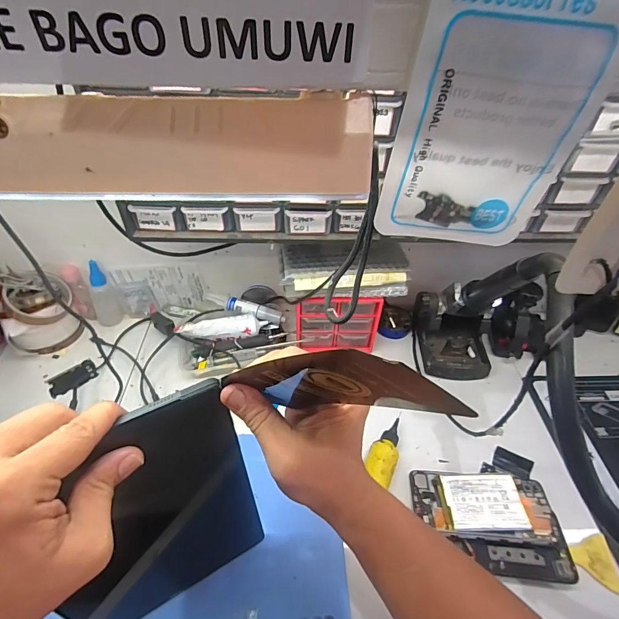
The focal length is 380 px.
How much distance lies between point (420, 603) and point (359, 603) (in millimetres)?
153

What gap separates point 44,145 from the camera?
15.8 cm

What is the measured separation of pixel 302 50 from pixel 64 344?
2.004ft

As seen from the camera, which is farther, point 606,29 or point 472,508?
point 472,508

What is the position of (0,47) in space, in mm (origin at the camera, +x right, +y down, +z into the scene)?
(-118, -100, 143)

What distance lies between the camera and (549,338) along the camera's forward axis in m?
0.28

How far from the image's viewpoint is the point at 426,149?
0.17m

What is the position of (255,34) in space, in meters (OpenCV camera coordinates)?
(-0.021, -0.105, 0.143)

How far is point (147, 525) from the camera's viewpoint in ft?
1.59

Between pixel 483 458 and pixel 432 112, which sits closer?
pixel 432 112

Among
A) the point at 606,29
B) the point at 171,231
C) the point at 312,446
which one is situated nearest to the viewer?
the point at 606,29

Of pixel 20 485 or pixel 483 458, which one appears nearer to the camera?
pixel 20 485

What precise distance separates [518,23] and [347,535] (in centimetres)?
29.9

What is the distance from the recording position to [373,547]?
26.5 centimetres

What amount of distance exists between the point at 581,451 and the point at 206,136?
0.31 meters

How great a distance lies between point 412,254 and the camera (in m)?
0.67

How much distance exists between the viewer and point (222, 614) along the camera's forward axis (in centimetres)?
36.3

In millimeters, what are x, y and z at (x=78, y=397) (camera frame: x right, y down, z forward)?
(-327, 125, 532)

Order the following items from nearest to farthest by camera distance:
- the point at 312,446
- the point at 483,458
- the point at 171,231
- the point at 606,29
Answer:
the point at 606,29
the point at 312,446
the point at 171,231
the point at 483,458

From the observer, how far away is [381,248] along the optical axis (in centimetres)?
51.7

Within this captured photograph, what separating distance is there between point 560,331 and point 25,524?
334 mm

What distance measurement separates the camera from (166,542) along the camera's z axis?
1.389 feet

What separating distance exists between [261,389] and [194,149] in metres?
0.16
